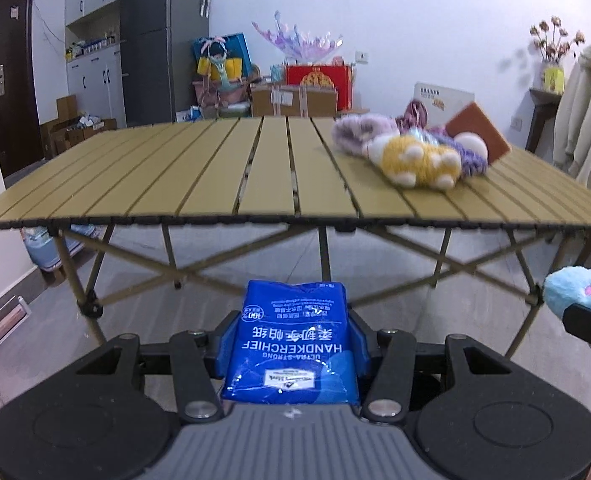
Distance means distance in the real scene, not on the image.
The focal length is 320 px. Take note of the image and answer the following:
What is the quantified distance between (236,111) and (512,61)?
200.2cm

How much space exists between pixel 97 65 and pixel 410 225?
128.00 inches

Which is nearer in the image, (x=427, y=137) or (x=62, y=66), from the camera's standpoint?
(x=427, y=137)

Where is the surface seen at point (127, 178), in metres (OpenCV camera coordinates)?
(-0.229, -0.084, 0.381)

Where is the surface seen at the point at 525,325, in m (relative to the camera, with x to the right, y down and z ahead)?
(0.449, 0.166, 0.477)

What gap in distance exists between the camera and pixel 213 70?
1.879m

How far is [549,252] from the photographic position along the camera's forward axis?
3.687 ft

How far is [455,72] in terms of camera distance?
172.1 centimetres

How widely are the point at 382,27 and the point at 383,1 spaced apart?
20.5cm

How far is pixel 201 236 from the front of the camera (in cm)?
119.2

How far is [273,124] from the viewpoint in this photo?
2.179 ft

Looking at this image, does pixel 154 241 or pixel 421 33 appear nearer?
pixel 154 241

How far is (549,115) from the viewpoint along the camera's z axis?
1.455 metres

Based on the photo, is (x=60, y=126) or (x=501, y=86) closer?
(x=501, y=86)

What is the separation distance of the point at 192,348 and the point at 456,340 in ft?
0.281

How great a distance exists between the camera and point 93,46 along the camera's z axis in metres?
2.166

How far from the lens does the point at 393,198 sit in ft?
1.066
